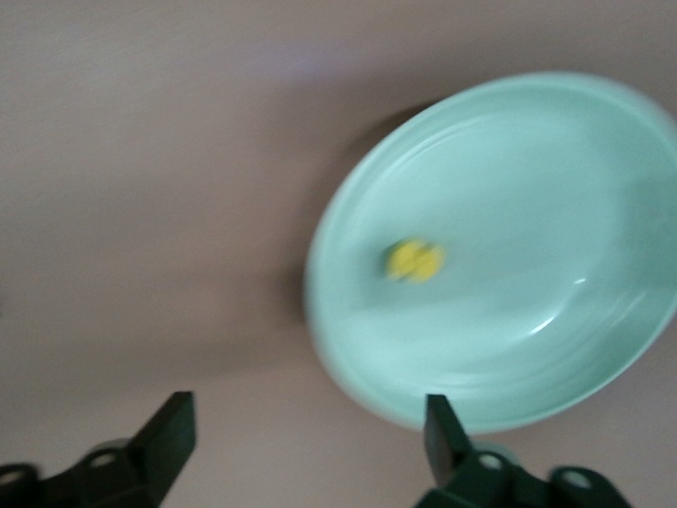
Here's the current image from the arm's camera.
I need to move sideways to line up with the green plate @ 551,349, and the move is 142 millimeters to the right.
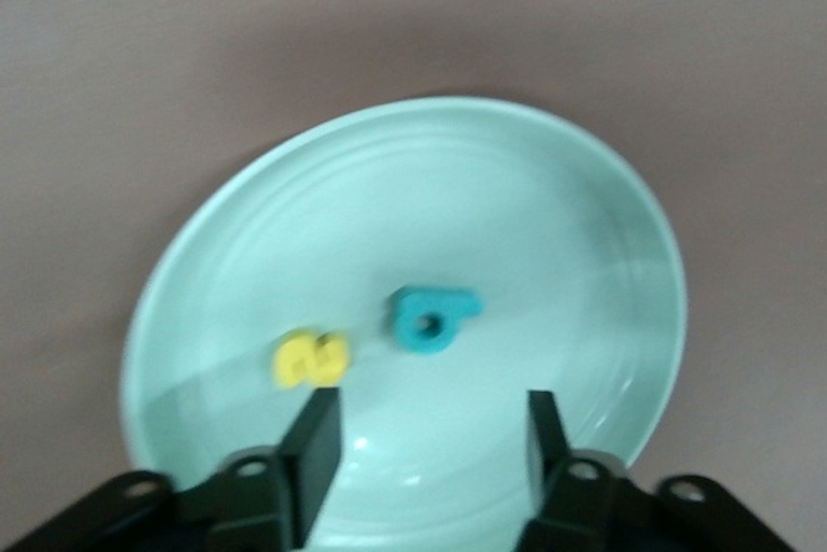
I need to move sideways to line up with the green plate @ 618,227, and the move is 67 millimeters to the right.
